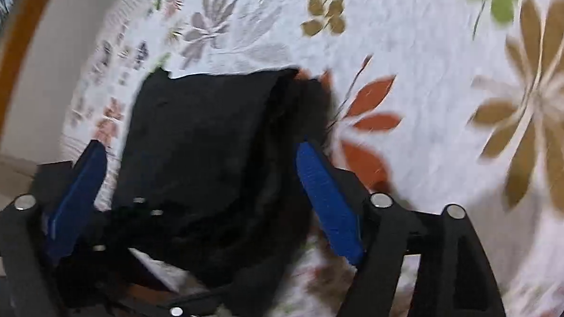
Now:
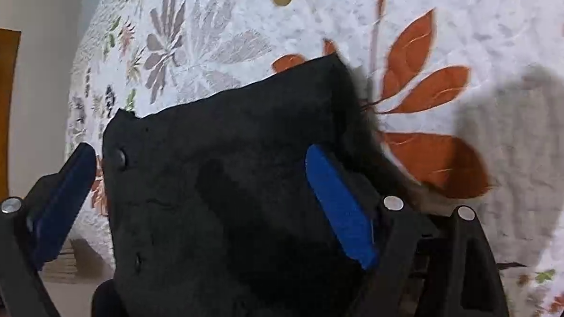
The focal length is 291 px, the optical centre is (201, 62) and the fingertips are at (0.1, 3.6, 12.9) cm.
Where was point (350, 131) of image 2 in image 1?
[304, 132]
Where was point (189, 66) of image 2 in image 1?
[225, 51]
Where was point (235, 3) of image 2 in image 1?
[276, 19]
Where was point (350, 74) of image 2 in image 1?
[332, 96]
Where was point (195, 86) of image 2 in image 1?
[226, 68]
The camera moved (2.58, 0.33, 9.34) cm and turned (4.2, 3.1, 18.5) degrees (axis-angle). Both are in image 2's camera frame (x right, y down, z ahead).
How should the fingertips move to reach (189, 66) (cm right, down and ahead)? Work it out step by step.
Match in image 1: (225, 51)
Lens distortion: small
Without the rotation = (225, 51) rotated by (-4.2, -3.1, -18.5) degrees = (208, 67)
Disparity in x = 208 - 189 = 19 px
Pixels from centre = 208 - 201 = 7 px
Depth = (focal length * move right - pixels from centre * move ahead) / disparity = (291 * 2.58 - 7 * 9.34) / 19 = (750.78 - 65.38) / 19 = 685.4 / 19 = 36.1 cm
Right of the camera = (x - centre x) * depth / focal length = (189 - 201) * 36.1 / 291 = -1.5 cm
Down from the camera = (y - centre y) * depth / focal length = (66 - 62) * 36.1 / 291 = 0.5 cm
From the fingertips = (right, down, depth) - fingertips = (-1.5, 0.5, 36.1) - (0.1, 3.6, 12.9) = (-1.6, -3.1, 23.2) cm
If I closed now, would that point be between the fingertips? no
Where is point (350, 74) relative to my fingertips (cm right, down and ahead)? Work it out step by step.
Match in image 1: (332, 96)
Lens distortion: too large to triangulate
Depth ~ 15.1 cm
Right of the camera ~ 8.6 cm
Down from the camera ~ 0.7 cm
From the fingertips = (right, down, depth) - fingertips = (8.6, 0.7, 15.1) - (0.1, 3.6, 12.9) = (8.5, -2.9, 2.2) cm
If I closed now, would that point be between the fingertips? no
